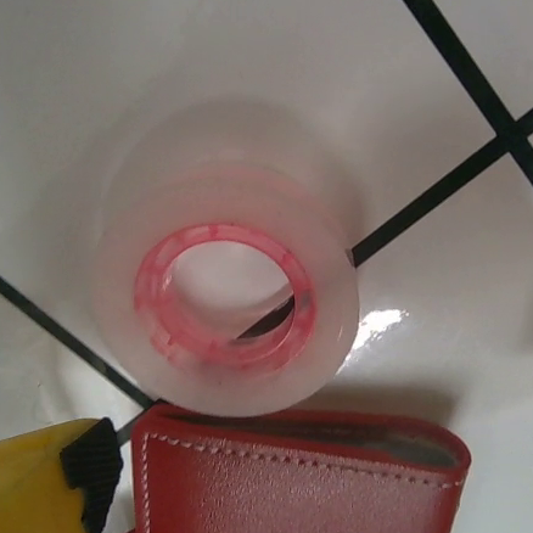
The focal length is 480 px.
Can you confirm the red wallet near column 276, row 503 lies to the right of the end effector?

Nope

